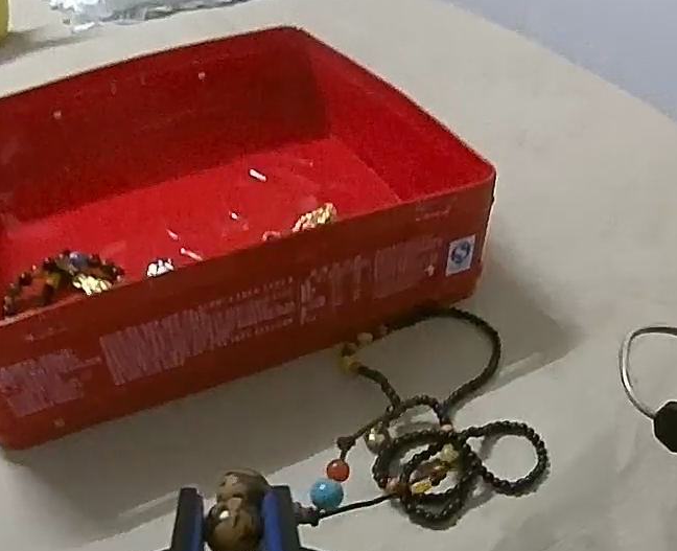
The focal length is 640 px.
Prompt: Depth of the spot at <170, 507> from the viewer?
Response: 8.7 in.

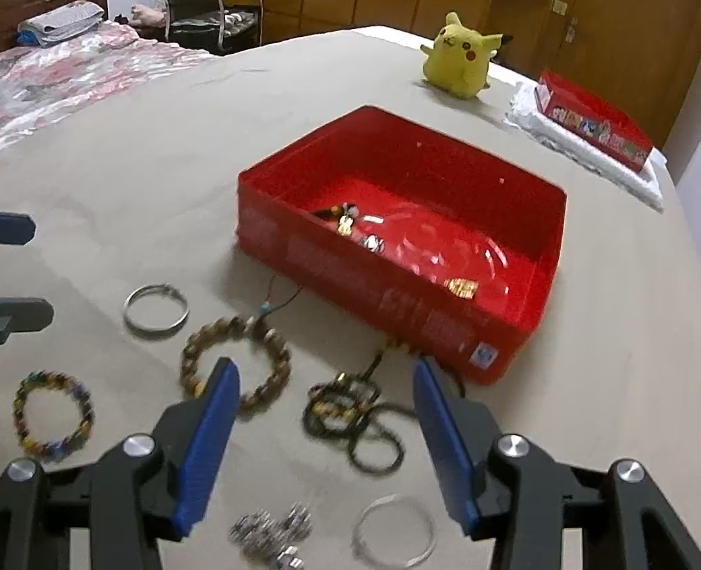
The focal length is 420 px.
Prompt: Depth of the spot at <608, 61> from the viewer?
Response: 75.3 in.

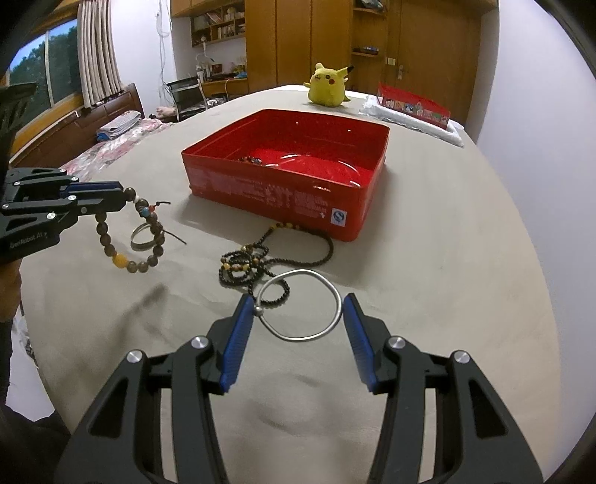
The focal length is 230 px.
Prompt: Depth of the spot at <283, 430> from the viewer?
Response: 4.6 in.

